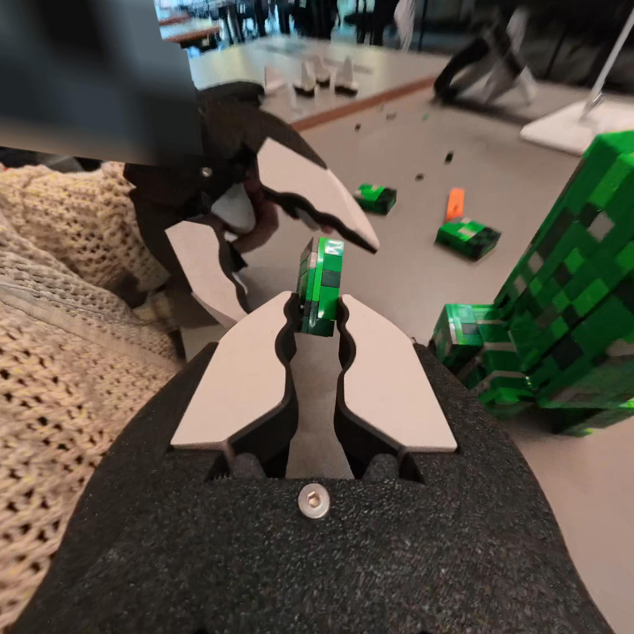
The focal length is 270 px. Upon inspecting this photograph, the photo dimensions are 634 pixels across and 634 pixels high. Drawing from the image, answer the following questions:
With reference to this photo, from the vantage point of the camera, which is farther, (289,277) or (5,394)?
(289,277)

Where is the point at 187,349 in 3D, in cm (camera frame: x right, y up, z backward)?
(-11.9, -3.0, -24.5)

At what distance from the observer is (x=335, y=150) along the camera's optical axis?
46.1cm

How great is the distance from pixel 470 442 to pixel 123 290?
322 millimetres

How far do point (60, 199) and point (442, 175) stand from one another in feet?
1.400

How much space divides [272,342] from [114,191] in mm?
244

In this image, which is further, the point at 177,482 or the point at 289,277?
the point at 289,277

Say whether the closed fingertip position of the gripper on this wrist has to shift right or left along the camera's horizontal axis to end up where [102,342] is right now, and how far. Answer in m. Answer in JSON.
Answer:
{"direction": "left", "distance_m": 0.157}

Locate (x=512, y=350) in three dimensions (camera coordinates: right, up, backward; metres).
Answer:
(0.113, -0.019, -0.153)

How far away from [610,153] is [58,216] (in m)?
0.348

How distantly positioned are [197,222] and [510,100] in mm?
644

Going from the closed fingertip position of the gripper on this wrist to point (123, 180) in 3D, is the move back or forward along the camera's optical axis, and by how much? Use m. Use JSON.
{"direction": "forward", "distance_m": 0.087}

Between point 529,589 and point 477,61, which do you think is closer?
point 529,589

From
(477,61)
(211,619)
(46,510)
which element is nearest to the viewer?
(211,619)

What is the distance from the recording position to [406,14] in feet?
7.893

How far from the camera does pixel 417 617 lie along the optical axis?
1.47 inches

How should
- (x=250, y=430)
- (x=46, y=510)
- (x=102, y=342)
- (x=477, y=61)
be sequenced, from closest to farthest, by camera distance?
(x=250, y=430), (x=46, y=510), (x=102, y=342), (x=477, y=61)

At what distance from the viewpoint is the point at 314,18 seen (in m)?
3.102

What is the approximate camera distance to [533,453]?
0.162 meters

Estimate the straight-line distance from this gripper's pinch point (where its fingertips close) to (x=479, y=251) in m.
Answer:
0.197

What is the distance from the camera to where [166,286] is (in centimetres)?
30.4

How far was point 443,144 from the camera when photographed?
1.386 ft

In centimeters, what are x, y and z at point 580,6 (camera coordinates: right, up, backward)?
(117.7, 138.8, -118.9)

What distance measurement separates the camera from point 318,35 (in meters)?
3.205

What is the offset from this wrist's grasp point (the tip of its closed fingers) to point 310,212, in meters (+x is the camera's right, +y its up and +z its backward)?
(-0.004, 0.054, -0.019)

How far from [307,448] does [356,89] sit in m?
0.679

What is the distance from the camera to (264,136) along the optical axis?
0.519 feet
